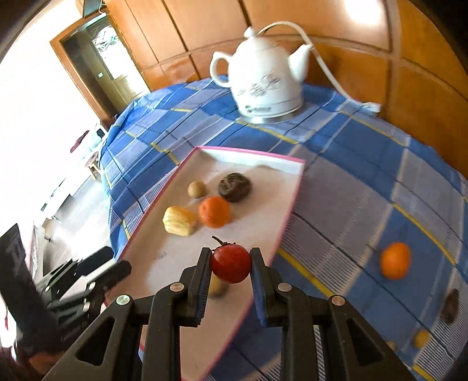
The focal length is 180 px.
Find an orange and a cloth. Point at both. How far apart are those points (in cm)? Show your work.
Orange: at (213, 209), depth ≈ 20.7 cm
Cloth: at (374, 188), depth ≈ 19.2 cm
Gap in the image plane ≈ 22.4 cm
Depth gap = 20.7 - 19.2 = 1.5 cm
Straight-line distance = √(gap in the image plane² + depth gap²) = √(22.4² + 1.5²) = 22.5 cm
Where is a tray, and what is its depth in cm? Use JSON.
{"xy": [158, 256], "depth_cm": 23.2}
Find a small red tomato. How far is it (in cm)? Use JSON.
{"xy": [230, 261], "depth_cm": 9.9}
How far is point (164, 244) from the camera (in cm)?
23.9
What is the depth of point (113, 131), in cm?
62.3
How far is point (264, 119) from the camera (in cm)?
32.8
